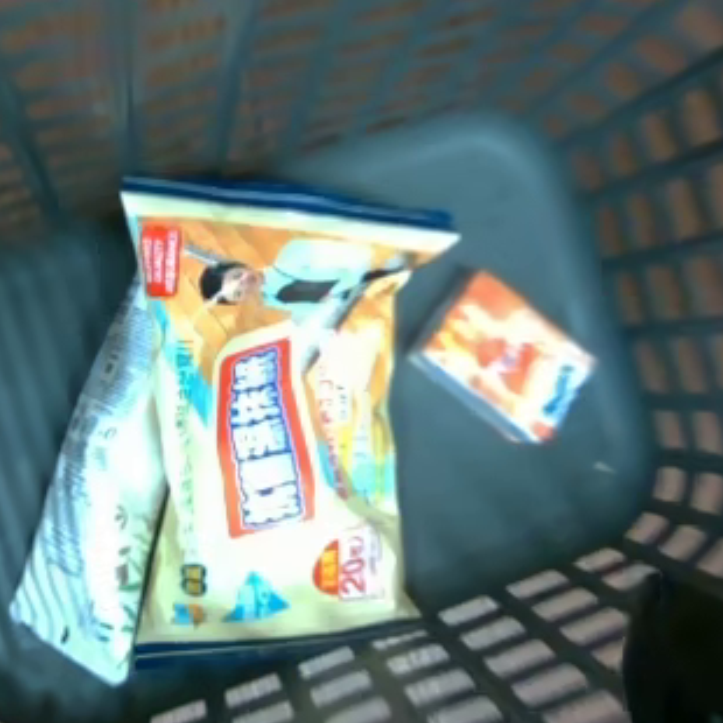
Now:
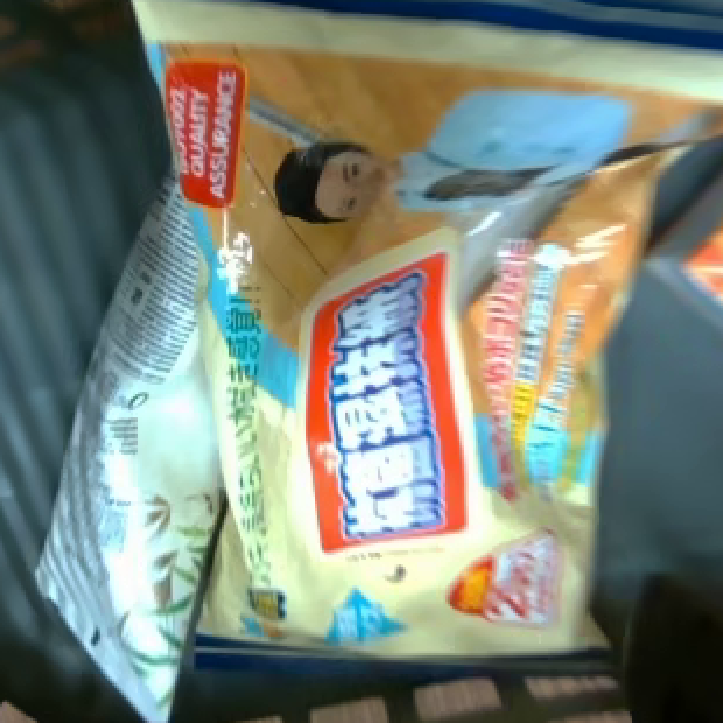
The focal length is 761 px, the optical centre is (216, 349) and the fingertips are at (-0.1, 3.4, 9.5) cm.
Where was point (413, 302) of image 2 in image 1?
[274, 366]
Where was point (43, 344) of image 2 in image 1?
[26, 427]
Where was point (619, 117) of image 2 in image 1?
[365, 255]
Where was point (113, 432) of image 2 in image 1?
[92, 455]
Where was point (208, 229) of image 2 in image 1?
[163, 309]
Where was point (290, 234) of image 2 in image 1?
[208, 311]
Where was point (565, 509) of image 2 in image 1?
[380, 513]
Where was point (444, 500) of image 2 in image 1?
[303, 496]
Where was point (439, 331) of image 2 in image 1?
[291, 386]
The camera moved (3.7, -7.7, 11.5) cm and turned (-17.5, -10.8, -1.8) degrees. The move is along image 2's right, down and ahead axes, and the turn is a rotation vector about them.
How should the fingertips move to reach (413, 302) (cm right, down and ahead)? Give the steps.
Same point in image 1: (274, 366)
Lens distortion: small
Without the rotation = (274, 366) rotated by (17.5, 10.8, 1.8) degrees = (432, 128)
Disparity in y = 128 - 302 = -174 px
Pixels from centre = 128 - 349 = -221 px
Depth = (focal length * move down - pixels from centre * move ahead) / disparity = (761 * (-7.7) - (-221) * 11.5) / (-174) = (-5859.7 - (-2541.5)) / (-174) = -3318.2 / (-174) = 19.1 cm
Right of the camera = (x - centre x) * depth / focal length = (413 - 216) * 19.1 / 761 = 4.9 cm
Down from the camera = (y - centre y) * depth / focal length = (302 - 349) * 19.1 / 761 = -1.2 cm
From the fingertips = (right, down, depth) - fingertips = (4.9, -1.2, 19.1) - (-0.1, 3.4, 9.5) = (5.0, -4.6, 9.6) cm
Between the fingers? no
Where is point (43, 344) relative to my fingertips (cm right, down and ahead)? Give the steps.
Same point in image 1: (26, 427)
Lens distortion: small
Without the rotation = (26, 427) rotated by (17.5, 10.8, 1.8) degrees = (174, 189)
Disparity in y = 189 - 344 = -155 px
Pixels from centre = 189 - 349 = -160 px
Depth = (focal length * move down - pixels from centre * move ahead) / disparity = (761 * (-7.7) - (-160) * 11.5) / (-155) = (-5859.7 - (-1840)) / (-155) = -4019.7 / (-155) = 25.9 cm
Right of the camera = (x - centre x) * depth / focal length = (43 - 216) * 25.9 / 761 = -5.9 cm
Down from the camera = (y - centre y) * depth / focal length = (344 - 349) * 25.9 / 761 = -0.2 cm
From the fingertips = (right, down, depth) - fingertips = (-5.9, -0.2, 25.9) - (-0.1, 3.4, 9.5) = (-5.8, -3.6, 16.4) cm
Between the fingers? no
